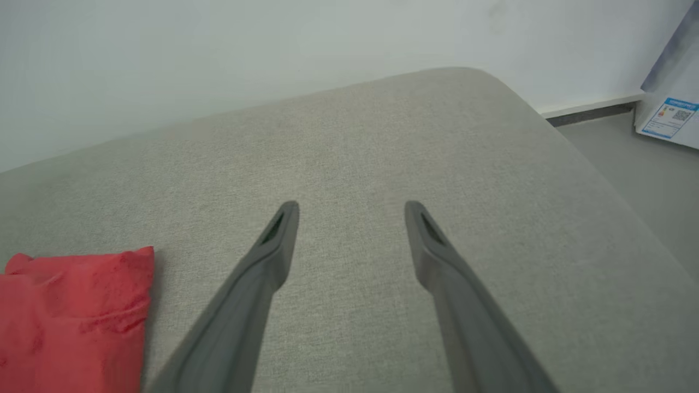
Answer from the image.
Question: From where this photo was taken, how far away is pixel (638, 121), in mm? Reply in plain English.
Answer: The distance between the lens and pixel (638, 121) is 698mm.

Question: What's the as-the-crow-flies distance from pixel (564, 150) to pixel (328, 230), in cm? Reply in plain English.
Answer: Measured point to point, pixel (564, 150) and pixel (328, 230) are 27.5cm apart.

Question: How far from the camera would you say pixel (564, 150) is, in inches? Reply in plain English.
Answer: Pixel (564, 150) has a depth from the camera of 11.6in.

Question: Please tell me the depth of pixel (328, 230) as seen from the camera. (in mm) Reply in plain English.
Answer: Pixel (328, 230) sits 257mm from the camera.

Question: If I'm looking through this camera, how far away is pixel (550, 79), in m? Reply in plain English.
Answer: In camera coordinates, pixel (550, 79) has a depth of 0.660m.

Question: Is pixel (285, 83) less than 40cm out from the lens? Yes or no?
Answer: no

